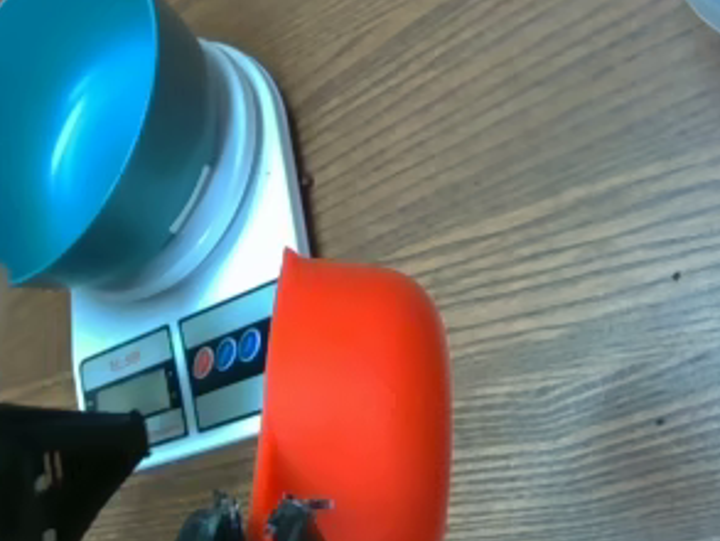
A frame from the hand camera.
Prompt: Give the depth of the point at <229, 411> relative to the camera. A rough figure will do.
Response: Its depth is about 0.36 metres.

Prompt: Work out which of the point at <195, 534> and the point at <632, 136> is closer to the camera.
Response: That's the point at <195, 534>.

Prompt: Not the pixel distance, the real one: how far is the point at <411, 520> from the point at <195, 534>? A rough figure will do.
Response: Around 0.04 metres, point to point.

Prompt: Let me know the depth of the point at <556, 163>. A rough figure will do.
Response: It's roughly 0.33 metres from the lens.

Prompt: Which is closer to the camera if you compare the point at <411, 520> and the point at <630, 372>?
Response: Closer: the point at <411, 520>

Prompt: What's the depth of the point at <441, 475> in this frame? A rough figure will do.
Response: Roughly 0.12 metres.

Prompt: Straight-line distance, the point at <556, 163> to the point at <630, 372>? A rough figure will do.
Response: Approximately 0.09 metres.

Prompt: Length of the straight line joining the point at <632, 136> and the point at <441, 475>? A rough figure will do.
Response: Roughly 0.23 metres in a straight line.

